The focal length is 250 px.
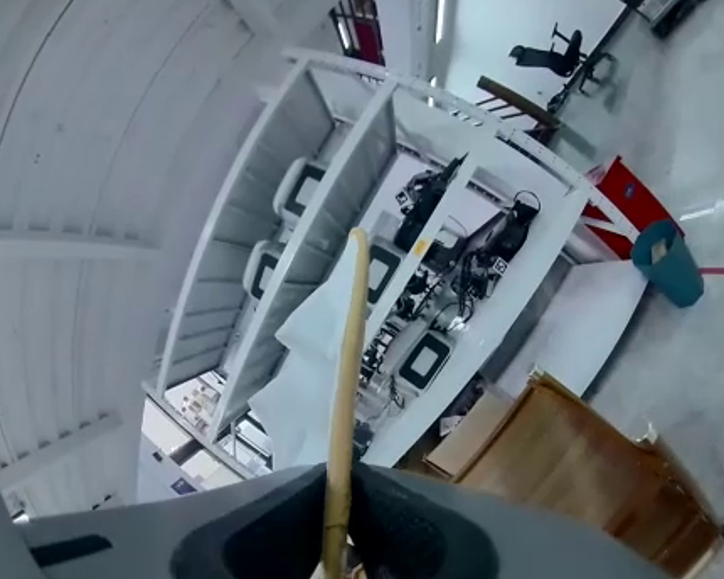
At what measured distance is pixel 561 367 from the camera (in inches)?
38.92

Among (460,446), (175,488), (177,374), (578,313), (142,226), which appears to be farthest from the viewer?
(175,488)

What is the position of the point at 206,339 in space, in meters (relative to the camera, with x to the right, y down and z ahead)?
(-0.984, 0.284, 1.428)

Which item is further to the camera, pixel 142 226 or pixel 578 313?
pixel 142 226

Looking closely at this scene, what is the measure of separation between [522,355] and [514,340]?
0.119m

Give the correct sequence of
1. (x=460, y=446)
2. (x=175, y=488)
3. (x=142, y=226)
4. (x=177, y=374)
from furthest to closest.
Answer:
(x=175, y=488)
(x=142, y=226)
(x=177, y=374)
(x=460, y=446)

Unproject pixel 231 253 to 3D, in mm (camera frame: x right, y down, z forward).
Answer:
(-700, -216, 1306)

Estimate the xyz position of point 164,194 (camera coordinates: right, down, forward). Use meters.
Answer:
(-1.516, -0.818, 1.692)

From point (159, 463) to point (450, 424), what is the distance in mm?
5009

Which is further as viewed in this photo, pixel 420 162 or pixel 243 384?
pixel 420 162

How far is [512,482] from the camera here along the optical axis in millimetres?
296

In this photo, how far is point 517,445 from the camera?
0.344 metres

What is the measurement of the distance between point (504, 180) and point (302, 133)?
108.2 cm

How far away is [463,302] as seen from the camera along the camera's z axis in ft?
4.247

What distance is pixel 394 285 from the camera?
92.7 centimetres

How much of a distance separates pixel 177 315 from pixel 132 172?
3.976ft

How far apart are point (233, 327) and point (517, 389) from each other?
73.15 inches

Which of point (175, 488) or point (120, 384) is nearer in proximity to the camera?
point (120, 384)

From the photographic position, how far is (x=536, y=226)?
1097 mm

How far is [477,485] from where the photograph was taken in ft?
1.165

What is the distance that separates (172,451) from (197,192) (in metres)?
4.804

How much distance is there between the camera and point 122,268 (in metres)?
1.559

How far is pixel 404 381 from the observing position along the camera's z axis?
3.571ft
